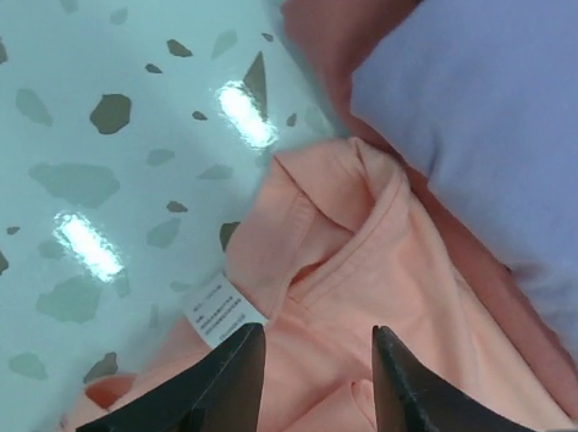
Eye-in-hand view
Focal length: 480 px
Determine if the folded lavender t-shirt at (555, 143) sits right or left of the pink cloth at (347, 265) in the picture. Right
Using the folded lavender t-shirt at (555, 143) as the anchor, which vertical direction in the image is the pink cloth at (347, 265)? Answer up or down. Down
